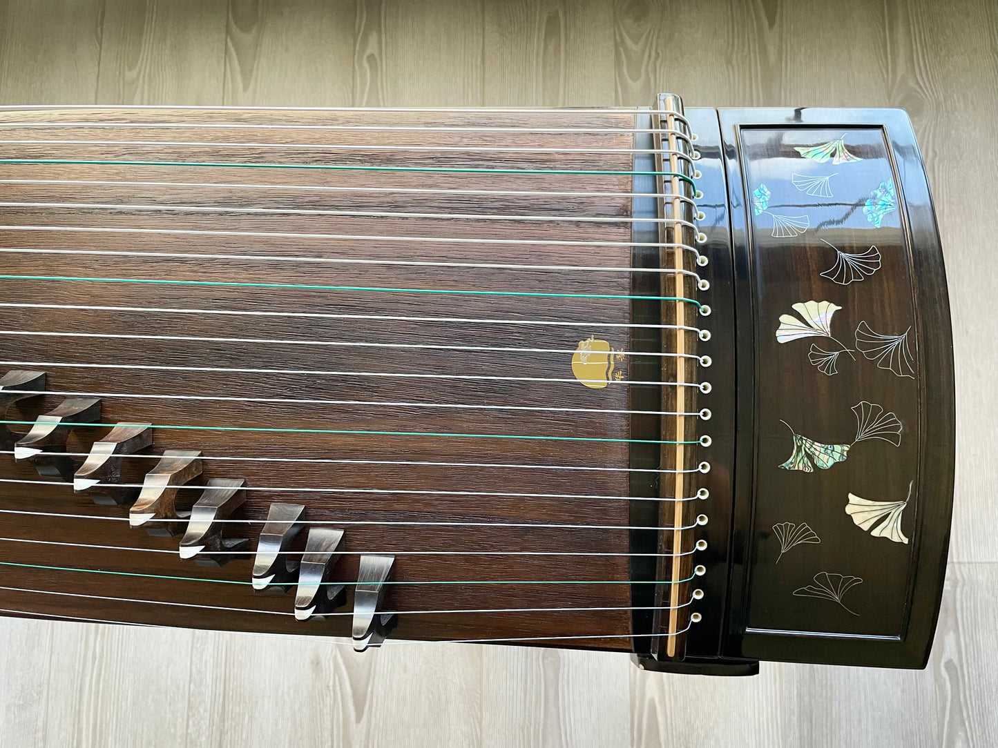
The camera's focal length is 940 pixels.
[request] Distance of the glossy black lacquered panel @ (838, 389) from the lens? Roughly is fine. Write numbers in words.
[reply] Five hundred seventy-one millimetres.
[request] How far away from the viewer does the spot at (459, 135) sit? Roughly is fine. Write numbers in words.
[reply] Six hundred fifteen millimetres.
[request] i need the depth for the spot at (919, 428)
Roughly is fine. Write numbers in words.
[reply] Five hundred sixty-eight millimetres.
